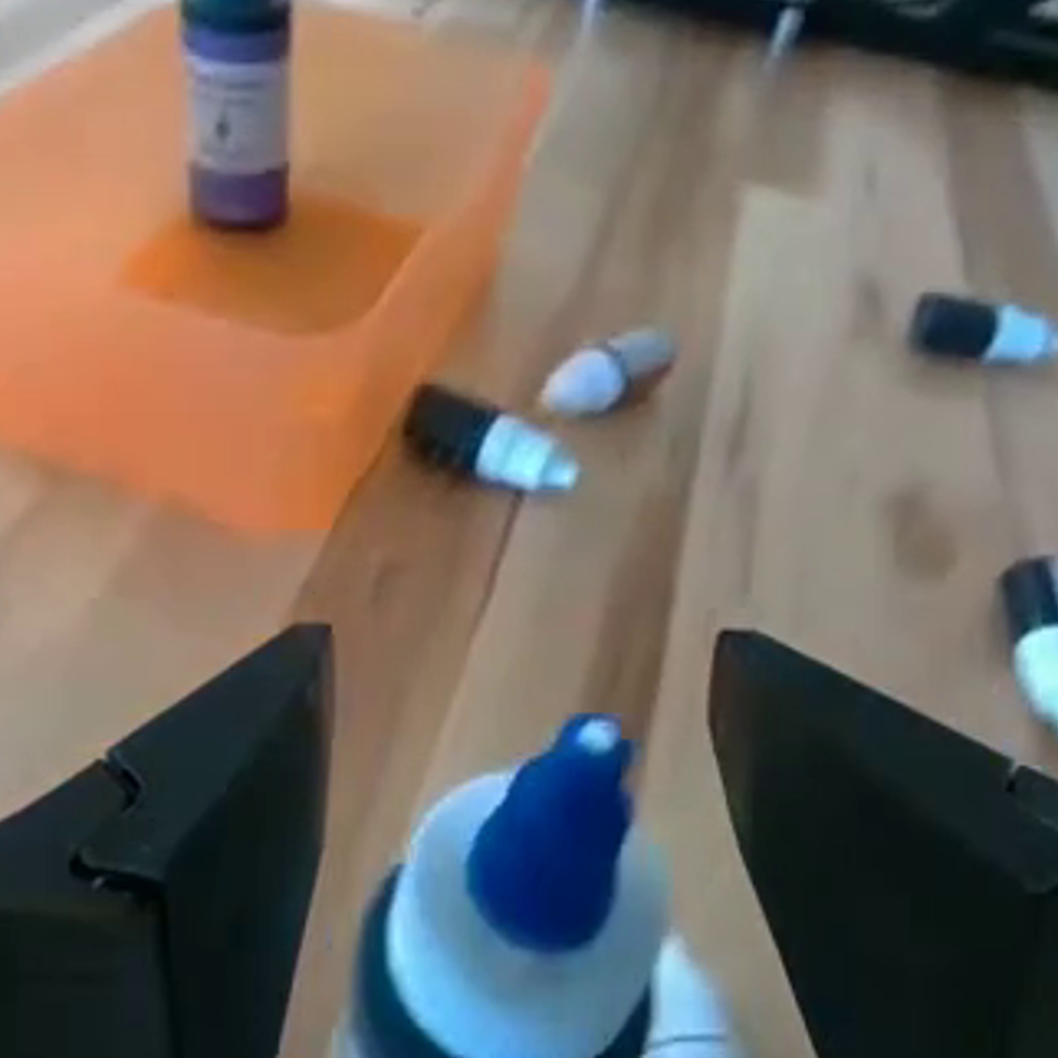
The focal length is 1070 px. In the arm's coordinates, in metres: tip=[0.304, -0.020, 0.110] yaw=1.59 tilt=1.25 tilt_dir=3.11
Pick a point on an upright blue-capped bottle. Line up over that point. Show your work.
Upright blue-capped bottle: pixel (543, 855)
Where the gripper would land: below the image
Gap right in the image ≈ -0.001 m
Gap up in the image ≈ -0.019 m (as if seen from straight overhead; perspective puts the point's pixel above the landing spot)
Image right, in the arm's axes = (cos(yaw), sin(yaw)) = (cos(1.59), sin(1.59)) = (-0.019, 1.000)
Image up, in the arm's axes = (-sin(yaw), cos(yaw)) = (-1.000, -0.019)
Move = gap right × image right + gap up × image up = -0.001 × (-0.019, 1.000) + (-0.019) × (-1.000, -0.019) = (0.019, -0.001) m
New position = tip + move = (0.304, -0.020) + (0.019, -0.001) = (0.323, -0.021) m
Distance to move = √(0.019² + (-0.001)²) = 0.019 m
Lined up before the move (within 0.02 m)? 0.019 < 0.02, so yes
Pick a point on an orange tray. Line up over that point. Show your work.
Orange tray: pixel (142, 392)
Where the gripper would land: below the image
Gap right in the image ≈ -0.071 m
Gap up in the image ≈ 0.132 m
Image right, in the arm's axes = (cos(yaw), sin(yaw)) = (cos(1.59), sin(1.59)) = (-0.019, 1.000)
Image up, in the arm's axes = (-sin(yaw), cos(yaw)) = (-1.000, -0.019)
Move = gap right × image right + gap up × image up = -0.071 × (-0.019, 1.000) + 0.132 × (-1.000, -0.019) = (-0.131, -0.074) m
New position = tip + move = (0.304, -0.020) + (-0.131, -0.074) = (0.173, -0.094) m
Distance to move = √((-0.131)² + (-0.074)²) = 0.150 m
Lined up before the move (within 0.02 m)? 0.150 ≥ 0.02, so no
